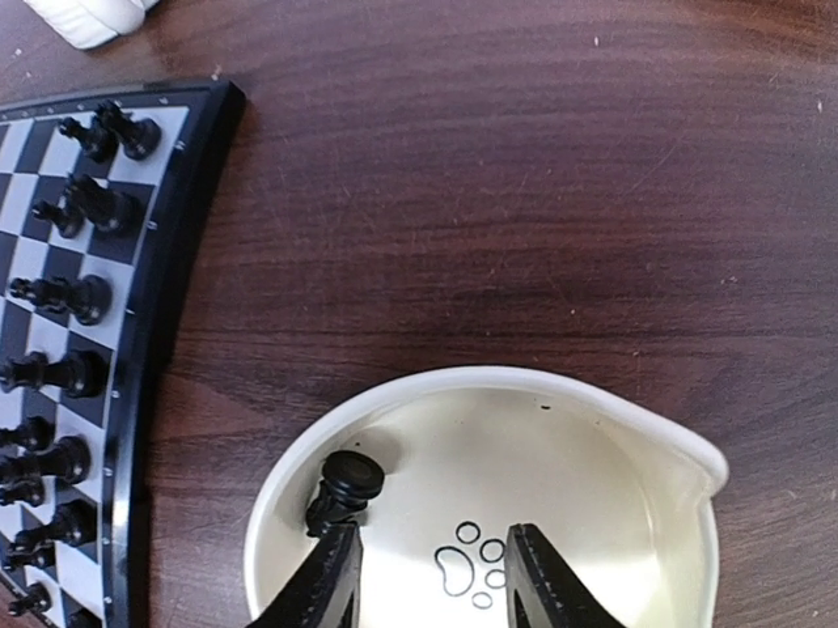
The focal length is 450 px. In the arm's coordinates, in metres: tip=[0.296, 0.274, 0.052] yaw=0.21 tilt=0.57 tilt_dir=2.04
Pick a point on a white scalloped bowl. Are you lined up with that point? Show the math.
White scalloped bowl: pixel (495, 448)
Going straight down, the gripper lands at: (449, 509)
Offset right in the picture ≈ 0.013 m
Offset up in the picture ≈ 0.019 m
Picture right, in the arm's axes = (cos(yaw), sin(yaw)) = (cos(0.21), sin(0.21)) = (0.978, 0.208)
Picture up, in the arm's axes = (-sin(yaw), cos(yaw)) = (-0.208, 0.978)
Move = offset right × picture right + offset up × picture up = 0.013 × (0.978, 0.208) + 0.019 × (-0.208, 0.978) = (0.009, 0.021) m
Goal = tip + move = (0.296, 0.274) + (0.009, 0.021) = (0.305, 0.295) m
Length of the move = √(0.009² + 0.021²) = 0.023 m
Lined up (within 0.02 m)? 0.023 ≥ 0.02, so no
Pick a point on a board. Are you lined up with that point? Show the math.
Board: pixel (97, 578)
Going straight down, the gripper lands at: (449, 509)
Offset right in the picture ≈ -0.148 m
Offset up in the picture ≈ -0.052 m
Picture right, in the arm's axes = (cos(yaw), sin(yaw)) = (cos(0.21), sin(0.21)) = (0.978, 0.208)
Picture up, in the arm's axes = (-sin(yaw), cos(yaw)) = (-0.208, 0.978)
Move = offset right × picture right + offset up × picture up = -0.148 × (0.978, 0.208) + (-0.052) × (-0.208, 0.978) = (-0.134, -0.082) m
Goal = tip + move = (0.296, 0.274) + (-0.134, -0.082) = (0.162, 0.192) m
Length of the move = √((-0.134)² + (-0.082)²) = 0.157 m
Lined up (within 0.02 m)? 0.157 ≥ 0.02, so no
